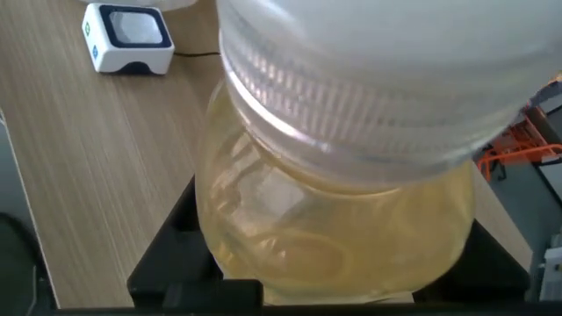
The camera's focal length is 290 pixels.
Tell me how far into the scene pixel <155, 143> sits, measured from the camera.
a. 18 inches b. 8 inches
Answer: a
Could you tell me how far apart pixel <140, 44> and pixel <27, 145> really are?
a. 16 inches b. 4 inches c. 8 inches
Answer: c
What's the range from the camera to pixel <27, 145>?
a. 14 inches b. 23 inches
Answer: a
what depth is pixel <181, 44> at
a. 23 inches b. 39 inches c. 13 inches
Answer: a
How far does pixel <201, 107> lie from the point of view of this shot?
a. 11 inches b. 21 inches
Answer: b
